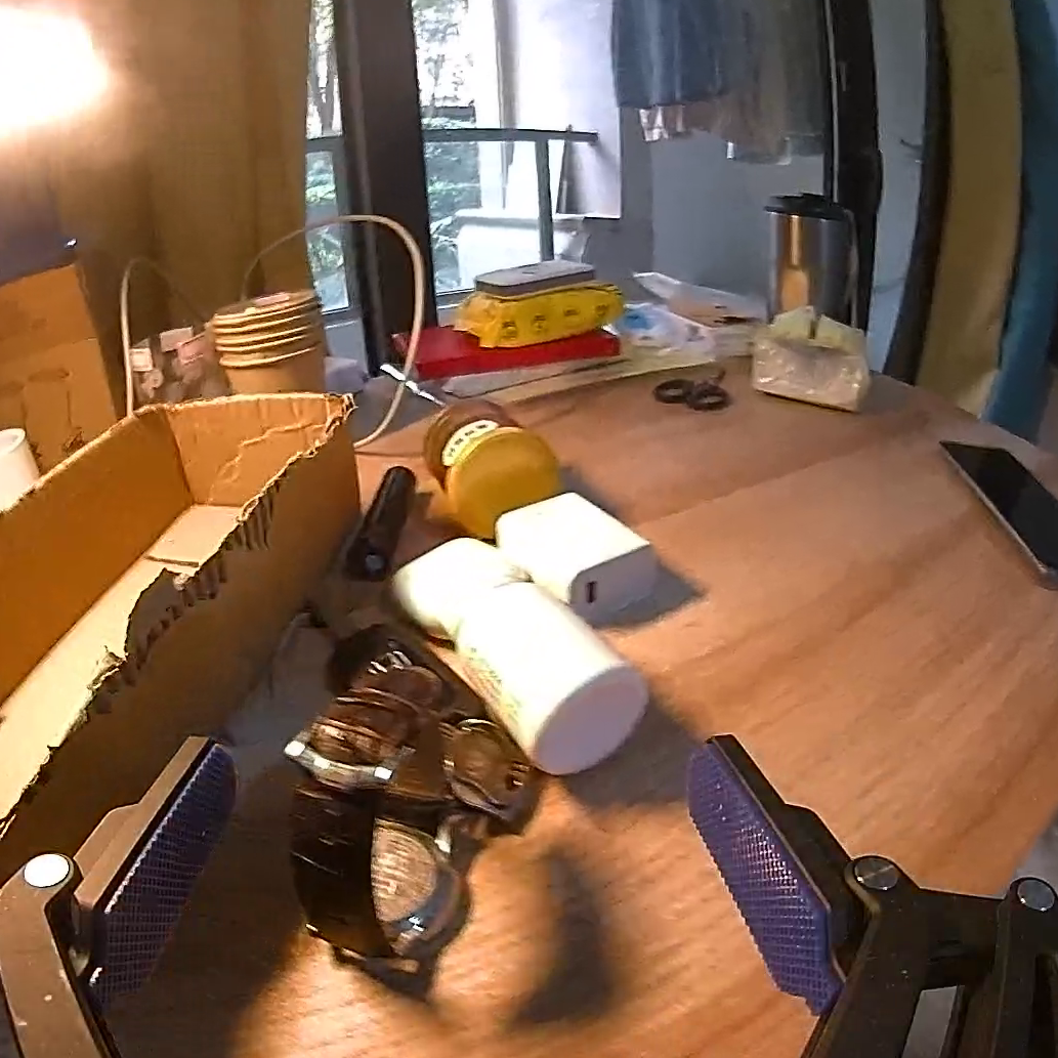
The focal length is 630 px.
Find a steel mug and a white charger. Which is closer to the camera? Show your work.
Steel mug: pixel (808, 254), depth ≈ 47.1 cm
White charger: pixel (578, 561), depth ≈ 24.5 cm
Depths: 24.5 < 47.1
Closer to the camera: white charger
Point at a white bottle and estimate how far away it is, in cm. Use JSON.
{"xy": [532, 659], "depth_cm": 18.6}
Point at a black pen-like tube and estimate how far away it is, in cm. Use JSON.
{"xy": [383, 520], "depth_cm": 31.1}
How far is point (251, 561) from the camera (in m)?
0.216
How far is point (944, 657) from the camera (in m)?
0.208
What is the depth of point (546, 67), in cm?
191.7
